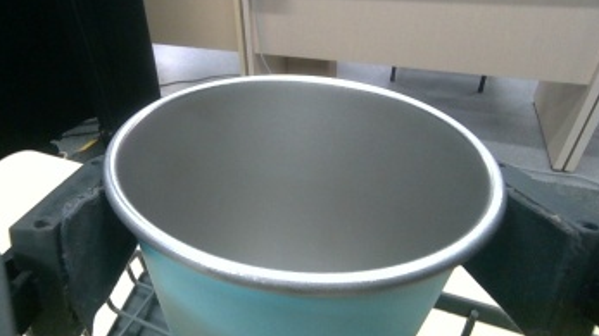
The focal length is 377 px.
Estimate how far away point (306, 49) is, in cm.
141.6
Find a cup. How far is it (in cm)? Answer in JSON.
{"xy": [304, 221], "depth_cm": 14.3}
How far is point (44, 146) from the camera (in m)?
1.33
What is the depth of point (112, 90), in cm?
136.4
